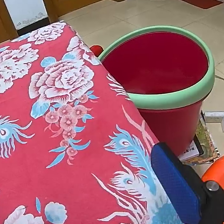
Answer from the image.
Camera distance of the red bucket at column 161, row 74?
The camera is 0.500m from the red bucket at column 161, row 74.
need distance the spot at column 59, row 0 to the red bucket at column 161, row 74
Roughly 1.933m in a straight line.
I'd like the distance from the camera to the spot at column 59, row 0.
1.888m.
